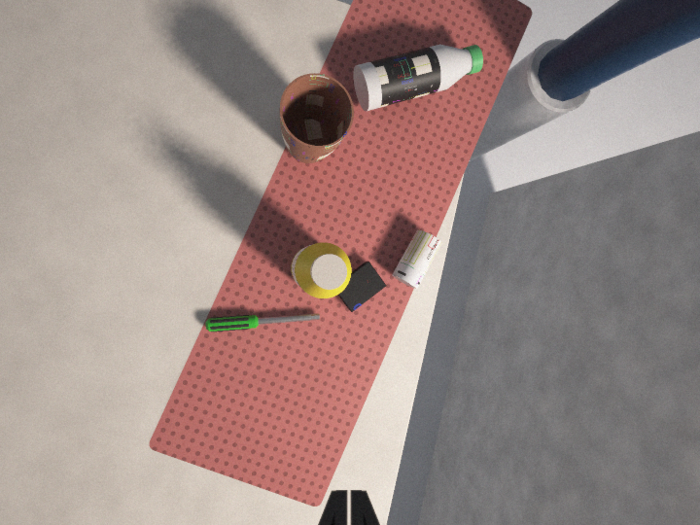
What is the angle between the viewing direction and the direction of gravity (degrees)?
10 degrees

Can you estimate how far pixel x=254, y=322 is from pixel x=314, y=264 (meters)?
0.15 meters

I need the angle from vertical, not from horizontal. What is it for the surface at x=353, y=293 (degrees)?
90 degrees

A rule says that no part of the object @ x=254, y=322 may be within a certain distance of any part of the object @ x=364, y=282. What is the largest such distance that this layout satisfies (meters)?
0.03 meters

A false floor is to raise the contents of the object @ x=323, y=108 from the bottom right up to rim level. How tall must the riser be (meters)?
0.10 meters

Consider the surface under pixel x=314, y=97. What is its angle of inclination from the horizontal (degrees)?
86 degrees

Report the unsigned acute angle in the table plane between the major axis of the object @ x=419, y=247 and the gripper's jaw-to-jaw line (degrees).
60 degrees

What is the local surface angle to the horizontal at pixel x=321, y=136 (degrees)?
0 degrees

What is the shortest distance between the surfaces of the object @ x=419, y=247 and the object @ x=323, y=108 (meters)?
0.13 meters

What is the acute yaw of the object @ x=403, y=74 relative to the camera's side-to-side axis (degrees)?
18 degrees

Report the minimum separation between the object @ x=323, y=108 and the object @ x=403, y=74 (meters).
0.04 meters

